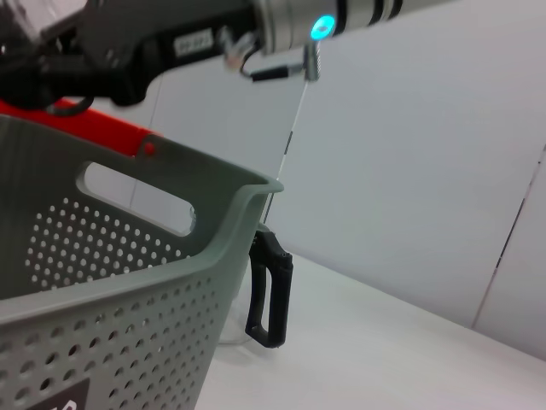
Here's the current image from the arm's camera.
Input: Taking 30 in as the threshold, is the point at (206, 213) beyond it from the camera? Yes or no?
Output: No.
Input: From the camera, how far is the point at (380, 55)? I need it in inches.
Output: 32.4 in, roughly.
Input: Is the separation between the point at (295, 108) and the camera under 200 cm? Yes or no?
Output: Yes.
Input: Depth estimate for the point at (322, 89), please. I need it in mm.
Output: About 863 mm from the camera.
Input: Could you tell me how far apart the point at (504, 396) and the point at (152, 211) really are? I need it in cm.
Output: About 45.8 cm.
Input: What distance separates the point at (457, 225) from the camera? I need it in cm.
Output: Estimated at 80.2 cm.
